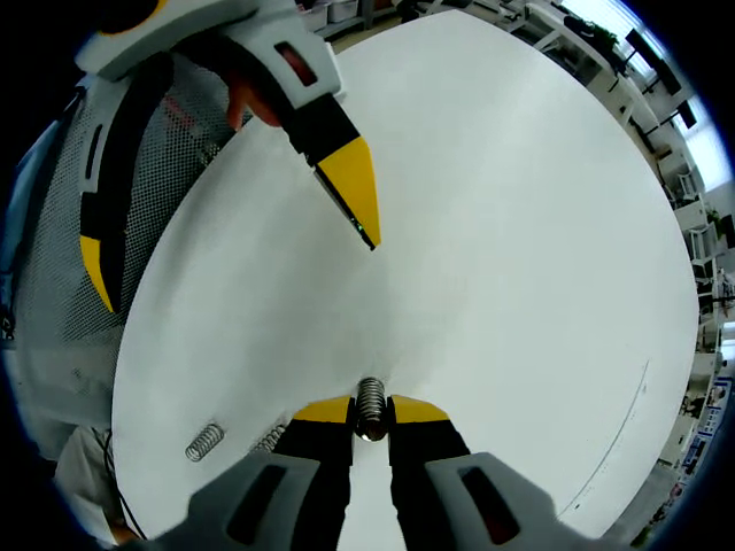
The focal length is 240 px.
Can you tell how far pixel [411, 310] is from the camera?
Answer: Around 15.5 centimeters.
Depth of pixel [505, 141] from the viewer?
Answer: It's 17.4 centimeters away.
Identify the one closer to the camera: pixel [218, 408] or pixel [450, 99].
Answer: pixel [218, 408]
What's the depth of pixel [358, 408] in this frame?
Answer: Depth: 10.5 centimeters.
If I'm looking through this camera, how far away is pixel [253, 334]?
Answer: Approximately 14.9 centimeters.
Give the depth of pixel [176, 242] relative to the camera.
Answer: Its depth is about 15.4 centimeters.
